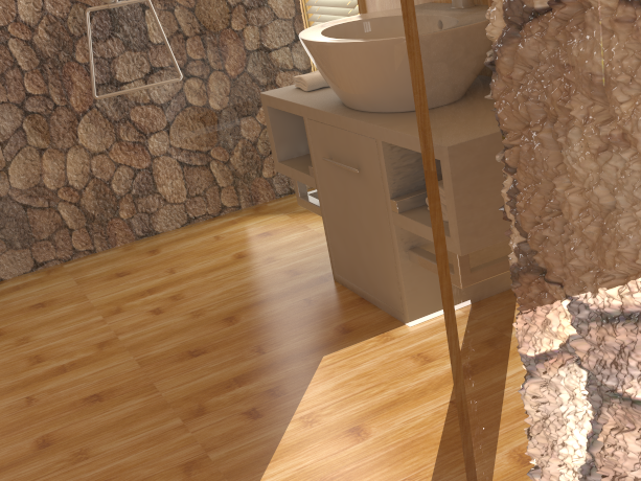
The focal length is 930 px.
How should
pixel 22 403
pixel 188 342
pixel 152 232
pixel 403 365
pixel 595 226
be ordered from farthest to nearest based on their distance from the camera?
pixel 152 232 > pixel 188 342 > pixel 22 403 > pixel 403 365 > pixel 595 226

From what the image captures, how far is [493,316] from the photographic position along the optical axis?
1.94ft

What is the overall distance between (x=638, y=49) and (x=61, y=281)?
10.5 feet

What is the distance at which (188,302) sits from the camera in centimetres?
301

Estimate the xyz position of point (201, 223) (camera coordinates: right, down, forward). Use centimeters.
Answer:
(-47, -7, 377)

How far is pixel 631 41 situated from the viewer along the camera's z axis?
41 centimetres

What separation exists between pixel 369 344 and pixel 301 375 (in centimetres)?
22

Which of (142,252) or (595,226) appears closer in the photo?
(595,226)

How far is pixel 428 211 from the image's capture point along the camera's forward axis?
2378 mm

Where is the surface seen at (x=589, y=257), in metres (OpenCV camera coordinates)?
(0.14, 0.01, 0.48)

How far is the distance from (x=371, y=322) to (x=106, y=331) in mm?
849

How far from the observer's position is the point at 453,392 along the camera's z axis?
217cm

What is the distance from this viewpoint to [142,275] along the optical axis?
10.9 feet

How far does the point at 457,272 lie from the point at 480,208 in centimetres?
7

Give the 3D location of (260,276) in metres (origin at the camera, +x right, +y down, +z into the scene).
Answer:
(-0.20, 0.12, 3.11)

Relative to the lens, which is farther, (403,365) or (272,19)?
(272,19)

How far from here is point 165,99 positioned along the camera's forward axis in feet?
11.8

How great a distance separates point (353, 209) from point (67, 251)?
139 cm

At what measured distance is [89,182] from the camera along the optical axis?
3.55 meters

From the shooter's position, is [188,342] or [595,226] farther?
[188,342]

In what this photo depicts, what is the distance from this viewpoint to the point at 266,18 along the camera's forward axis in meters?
3.69

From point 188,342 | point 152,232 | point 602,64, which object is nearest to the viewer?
point 602,64

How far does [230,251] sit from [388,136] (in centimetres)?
122
